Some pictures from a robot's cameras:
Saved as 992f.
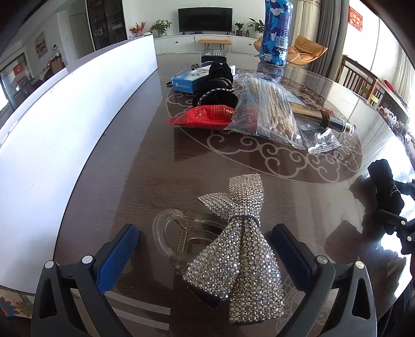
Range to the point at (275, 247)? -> roughly 0.102 m
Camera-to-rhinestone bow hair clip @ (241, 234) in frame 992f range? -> roughly 0.081 m
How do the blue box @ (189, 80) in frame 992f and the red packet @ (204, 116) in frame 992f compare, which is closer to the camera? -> the red packet
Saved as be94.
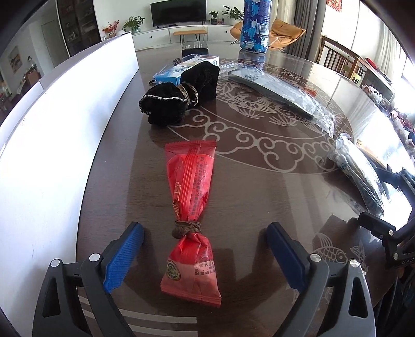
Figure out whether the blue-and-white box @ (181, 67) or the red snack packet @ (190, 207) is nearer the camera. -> the red snack packet
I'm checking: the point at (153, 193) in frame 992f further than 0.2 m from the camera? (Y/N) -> N
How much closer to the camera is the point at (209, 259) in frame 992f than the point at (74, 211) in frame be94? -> 0.044 m
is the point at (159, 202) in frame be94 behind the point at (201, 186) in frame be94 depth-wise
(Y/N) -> Y
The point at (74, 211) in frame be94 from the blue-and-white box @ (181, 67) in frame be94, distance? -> roughly 0.250 m
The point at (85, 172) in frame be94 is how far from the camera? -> roughly 0.138 m
